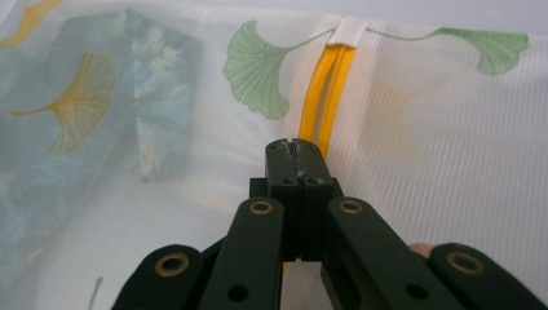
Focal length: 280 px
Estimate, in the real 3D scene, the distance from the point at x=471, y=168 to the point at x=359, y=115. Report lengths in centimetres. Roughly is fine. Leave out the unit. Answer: 4
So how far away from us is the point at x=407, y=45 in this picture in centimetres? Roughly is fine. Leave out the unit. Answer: 12
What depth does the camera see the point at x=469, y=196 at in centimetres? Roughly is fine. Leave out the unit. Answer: 9
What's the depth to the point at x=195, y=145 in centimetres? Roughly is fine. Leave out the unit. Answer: 13
